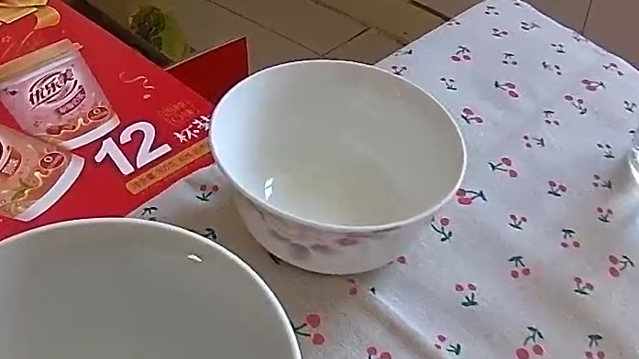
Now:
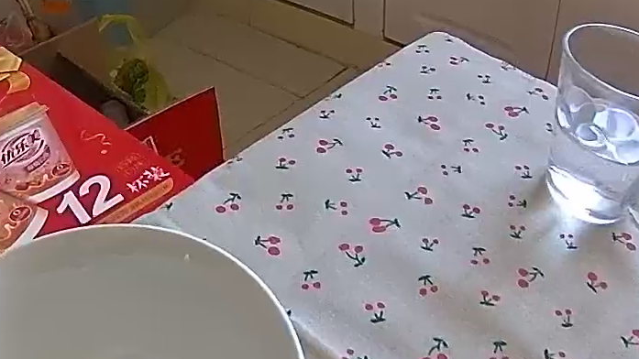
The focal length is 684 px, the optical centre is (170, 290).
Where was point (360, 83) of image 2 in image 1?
[430, 41]
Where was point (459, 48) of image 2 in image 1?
[529, 13]
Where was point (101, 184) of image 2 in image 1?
[145, 132]
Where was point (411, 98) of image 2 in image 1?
[485, 61]
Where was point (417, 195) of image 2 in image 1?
[501, 167]
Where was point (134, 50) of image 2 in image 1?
out of view
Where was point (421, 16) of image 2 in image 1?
out of view
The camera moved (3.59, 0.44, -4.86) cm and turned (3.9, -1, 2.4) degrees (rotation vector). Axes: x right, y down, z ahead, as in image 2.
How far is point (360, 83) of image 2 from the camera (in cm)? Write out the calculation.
Match in image 1: (430, 41)
Lens distortion: too large to triangulate
Depth by eye ≈ 46.4 cm
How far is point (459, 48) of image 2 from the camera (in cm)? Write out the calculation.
Match in image 1: (529, 13)
Lens distortion: too large to triangulate
Depth by eye ≈ 48.4 cm
